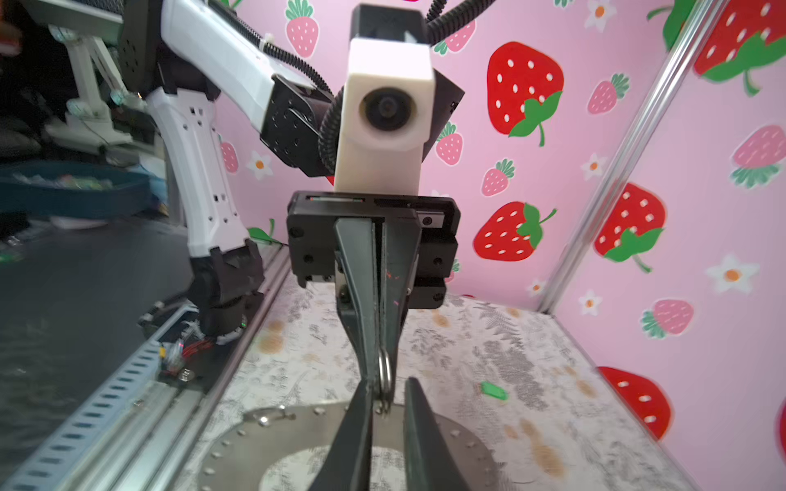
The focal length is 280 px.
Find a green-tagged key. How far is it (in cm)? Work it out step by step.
Location: (489, 389)
Edges: (480, 385), (507, 397)
Size in the image = sqrt((507 - 480)^2 + (397 - 385)^2) = 30 px
Actual size ≈ 4.9 cm
Depth = focal length * actual size / size in the image = 280 * 4.9 / 30 = 45.7 cm
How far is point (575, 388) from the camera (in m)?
0.55
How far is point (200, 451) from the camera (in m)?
0.31
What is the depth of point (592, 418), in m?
0.49
